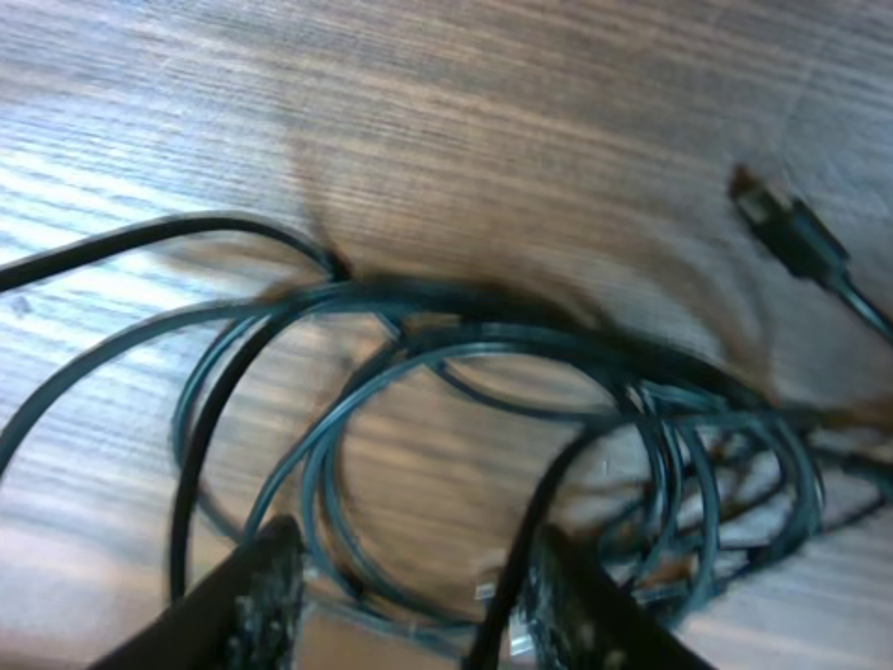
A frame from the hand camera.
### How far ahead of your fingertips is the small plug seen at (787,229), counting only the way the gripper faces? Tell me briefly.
The small plug seen at (787,229): 4.9 centimeters.

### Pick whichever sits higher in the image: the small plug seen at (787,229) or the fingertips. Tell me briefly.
The small plug seen at (787,229) is higher in the image.

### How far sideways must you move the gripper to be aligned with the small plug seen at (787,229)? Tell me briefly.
Estimate: 7.5 centimeters right.

